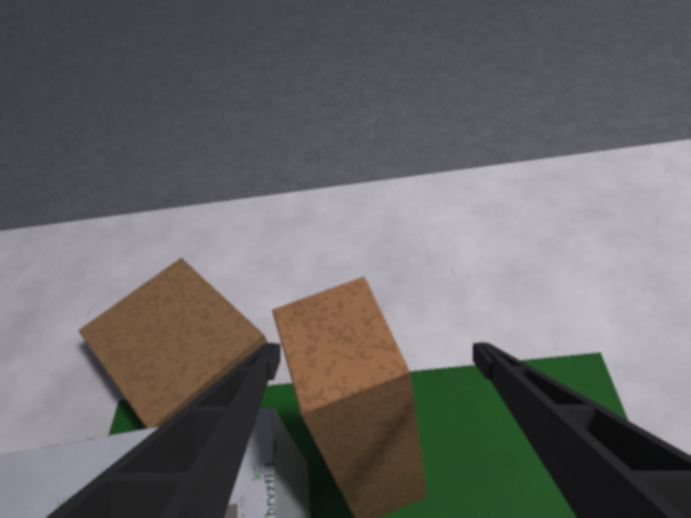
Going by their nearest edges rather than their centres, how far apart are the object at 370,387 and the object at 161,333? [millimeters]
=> 82 mm
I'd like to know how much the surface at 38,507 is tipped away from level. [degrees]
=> 0°
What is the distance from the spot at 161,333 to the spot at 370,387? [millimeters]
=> 230 mm
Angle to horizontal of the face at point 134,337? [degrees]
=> 0°
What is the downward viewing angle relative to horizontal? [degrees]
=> 47°
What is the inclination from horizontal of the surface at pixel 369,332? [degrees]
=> 0°
